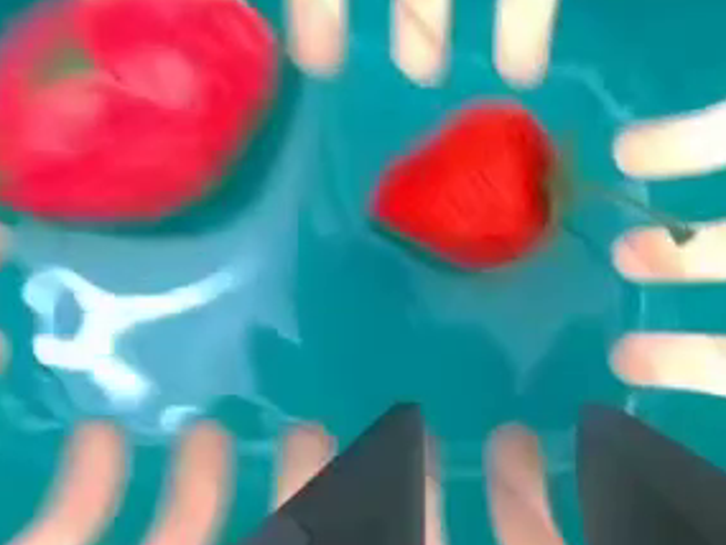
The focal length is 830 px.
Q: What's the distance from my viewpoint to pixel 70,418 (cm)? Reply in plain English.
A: Seen from the camera, pixel 70,418 lies at a depth of 21.3 cm.
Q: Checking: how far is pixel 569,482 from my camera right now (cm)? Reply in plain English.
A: The range from the camera to pixel 569,482 is 20.4 cm.
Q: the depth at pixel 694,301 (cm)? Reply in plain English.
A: The camera sees pixel 694,301 at a depth of 19.3 cm.
